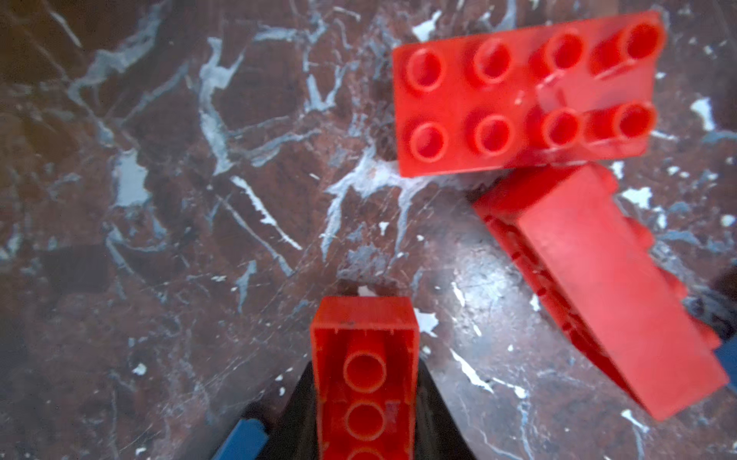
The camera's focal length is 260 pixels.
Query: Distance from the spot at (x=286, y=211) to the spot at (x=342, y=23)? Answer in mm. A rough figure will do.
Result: ~62 millimetres.
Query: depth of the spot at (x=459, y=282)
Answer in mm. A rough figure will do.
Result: ~96 millimetres.
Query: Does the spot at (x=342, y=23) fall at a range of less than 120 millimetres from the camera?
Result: Yes.
